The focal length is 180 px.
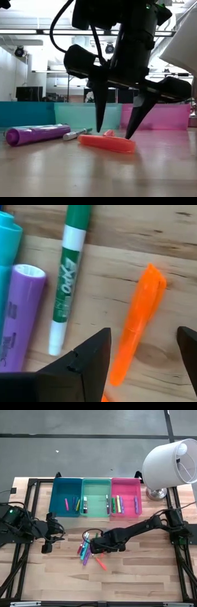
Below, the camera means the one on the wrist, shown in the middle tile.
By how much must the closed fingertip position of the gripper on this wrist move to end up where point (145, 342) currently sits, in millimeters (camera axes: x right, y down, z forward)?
(1, 7, 9)

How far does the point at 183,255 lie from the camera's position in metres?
0.089

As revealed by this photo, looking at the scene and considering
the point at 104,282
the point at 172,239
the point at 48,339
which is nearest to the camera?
the point at 172,239

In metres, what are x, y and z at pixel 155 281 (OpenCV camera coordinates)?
(0.032, -0.012, 0.096)

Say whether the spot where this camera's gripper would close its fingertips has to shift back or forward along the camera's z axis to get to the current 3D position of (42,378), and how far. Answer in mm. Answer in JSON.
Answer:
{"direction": "back", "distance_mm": 65}

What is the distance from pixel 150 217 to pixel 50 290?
7.9 centimetres

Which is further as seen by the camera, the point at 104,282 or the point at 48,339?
the point at 48,339

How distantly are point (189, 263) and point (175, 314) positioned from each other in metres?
0.031

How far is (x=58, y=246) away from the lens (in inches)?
4.53

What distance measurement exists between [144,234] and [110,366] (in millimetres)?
93

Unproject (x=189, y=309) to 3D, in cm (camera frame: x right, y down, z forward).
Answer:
(5.3, 0.3, 9.7)

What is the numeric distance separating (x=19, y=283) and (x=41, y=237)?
0.031 m

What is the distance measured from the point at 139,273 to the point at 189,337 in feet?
0.147

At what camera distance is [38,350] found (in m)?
0.150

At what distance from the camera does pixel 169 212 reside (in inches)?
3.39

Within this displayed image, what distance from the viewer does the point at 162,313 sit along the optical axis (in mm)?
103

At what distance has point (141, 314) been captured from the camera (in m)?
0.102

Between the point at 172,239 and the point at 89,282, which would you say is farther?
the point at 89,282

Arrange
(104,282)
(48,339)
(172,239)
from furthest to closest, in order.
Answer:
(48,339)
(104,282)
(172,239)

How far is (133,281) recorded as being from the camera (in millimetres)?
104

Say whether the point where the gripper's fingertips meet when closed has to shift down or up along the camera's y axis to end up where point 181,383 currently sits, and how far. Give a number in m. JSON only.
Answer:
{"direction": "down", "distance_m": 0.036}

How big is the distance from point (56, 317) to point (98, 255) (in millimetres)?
49

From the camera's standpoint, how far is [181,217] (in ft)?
0.277

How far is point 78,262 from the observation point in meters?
0.108

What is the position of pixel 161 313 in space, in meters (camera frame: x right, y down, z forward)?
(0.038, 0.006, 0.104)

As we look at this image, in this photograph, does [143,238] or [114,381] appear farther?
[114,381]

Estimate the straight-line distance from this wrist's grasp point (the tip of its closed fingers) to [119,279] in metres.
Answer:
0.038
